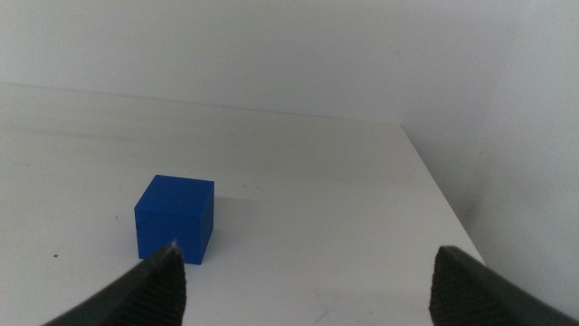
[INFO] distance, fingertips to the blue cube @ <176, 217>: 22cm
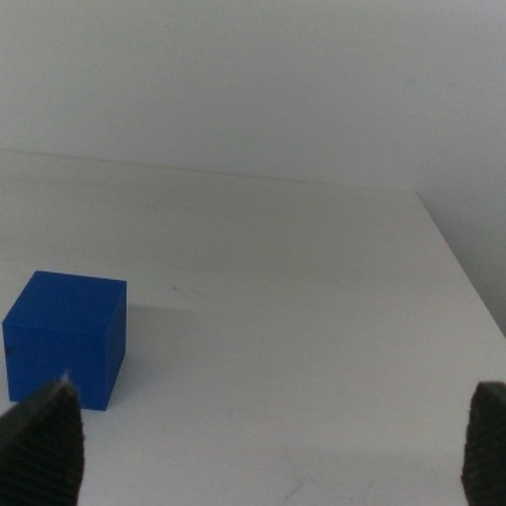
[INFO] distance, fingertips to the blue cube @ <65, 339>: 22cm
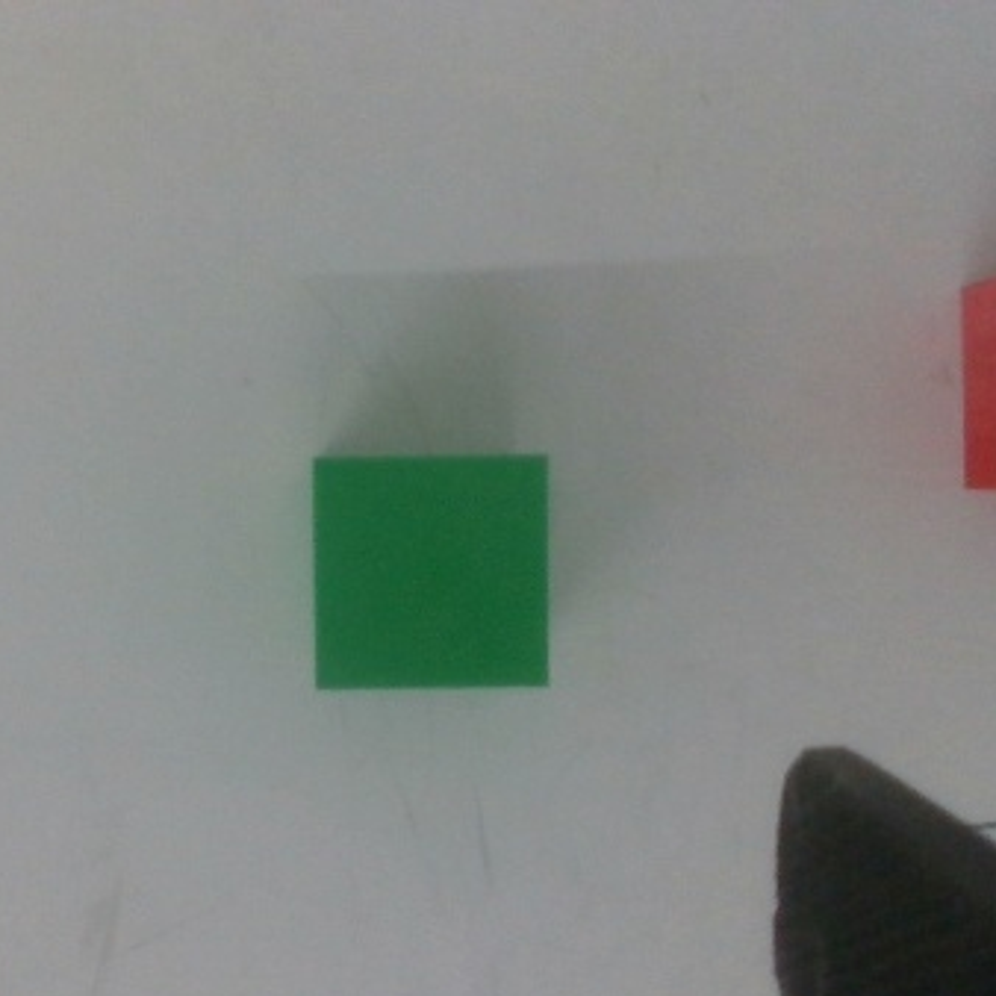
[INFO] distance, fingertips to the green cube @ <428, 570>: 15cm
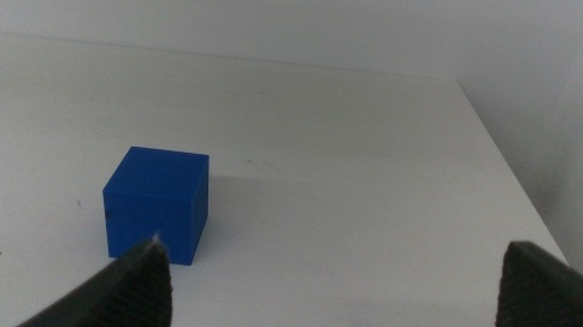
[INFO] distance, fingertips to the blue cube @ <155, 203>: 22cm
